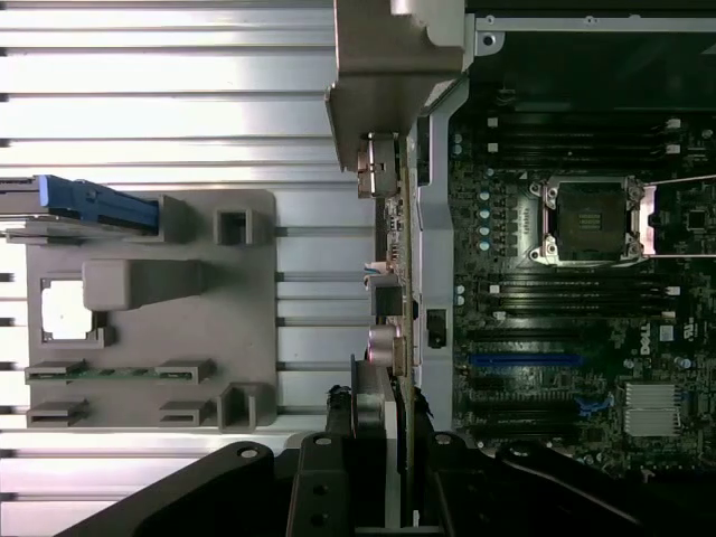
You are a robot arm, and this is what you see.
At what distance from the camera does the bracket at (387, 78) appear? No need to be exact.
Roughly 9 cm from the viewpoint.
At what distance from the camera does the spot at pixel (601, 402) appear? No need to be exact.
Roughly 37 cm from the viewpoint.
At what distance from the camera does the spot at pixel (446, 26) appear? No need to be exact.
Roughly 22 cm from the viewpoint.
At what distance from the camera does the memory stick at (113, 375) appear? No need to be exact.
Roughly 37 cm from the viewpoint.
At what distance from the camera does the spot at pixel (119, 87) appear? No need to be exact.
Roughly 39 cm from the viewpoint.
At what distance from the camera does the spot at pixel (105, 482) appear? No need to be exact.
Roughly 39 cm from the viewpoint.
